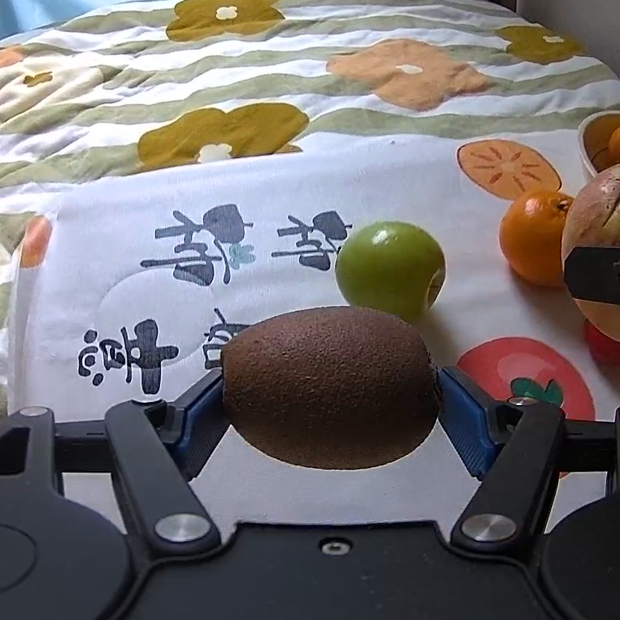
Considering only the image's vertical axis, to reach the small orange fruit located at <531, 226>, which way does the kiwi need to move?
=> Up
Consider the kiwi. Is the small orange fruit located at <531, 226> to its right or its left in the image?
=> Right
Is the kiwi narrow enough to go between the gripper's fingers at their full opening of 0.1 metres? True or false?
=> True
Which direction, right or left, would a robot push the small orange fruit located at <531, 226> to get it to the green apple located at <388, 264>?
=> Left
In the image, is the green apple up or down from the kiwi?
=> Up
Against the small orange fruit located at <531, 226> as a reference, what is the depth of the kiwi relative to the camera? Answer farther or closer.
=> Closer
